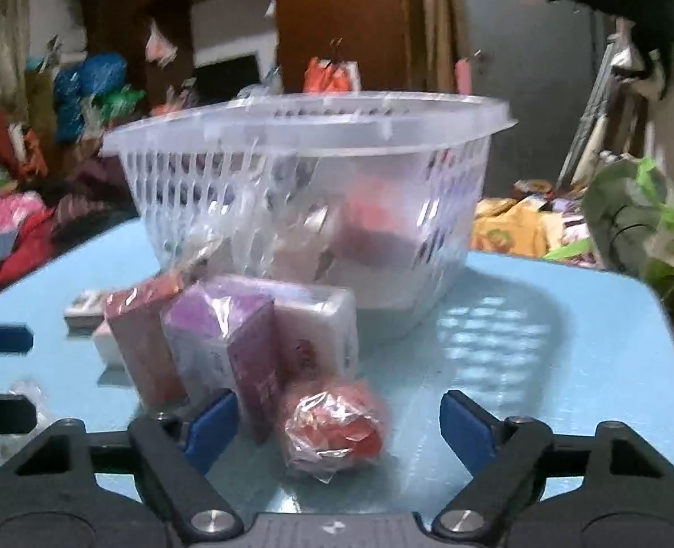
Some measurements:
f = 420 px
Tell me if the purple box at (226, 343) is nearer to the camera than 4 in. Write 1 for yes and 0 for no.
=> 0
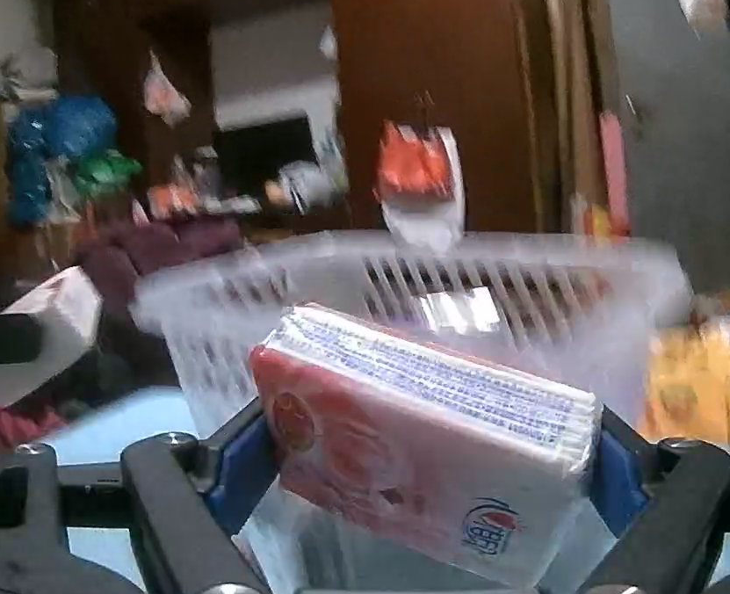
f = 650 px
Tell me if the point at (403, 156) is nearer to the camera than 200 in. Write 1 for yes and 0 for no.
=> 1
